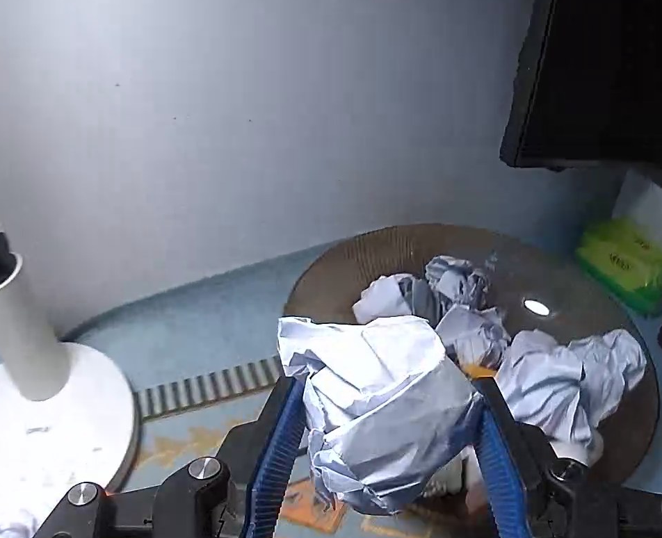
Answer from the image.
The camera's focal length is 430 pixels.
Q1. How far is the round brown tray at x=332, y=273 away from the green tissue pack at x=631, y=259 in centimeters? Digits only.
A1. 36.2

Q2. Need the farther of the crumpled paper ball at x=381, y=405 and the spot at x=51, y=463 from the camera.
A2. spot at x=51, y=463

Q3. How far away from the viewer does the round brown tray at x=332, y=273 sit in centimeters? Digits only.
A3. 32.6

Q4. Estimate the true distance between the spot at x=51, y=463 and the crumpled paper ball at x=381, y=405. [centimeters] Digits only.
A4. 25.4

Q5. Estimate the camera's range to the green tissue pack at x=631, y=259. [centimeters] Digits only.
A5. 41.4

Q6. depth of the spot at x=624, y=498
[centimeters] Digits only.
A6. 6.1

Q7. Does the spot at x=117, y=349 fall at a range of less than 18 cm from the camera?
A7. no

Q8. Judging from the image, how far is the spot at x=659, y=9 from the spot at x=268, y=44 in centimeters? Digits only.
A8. 33.5

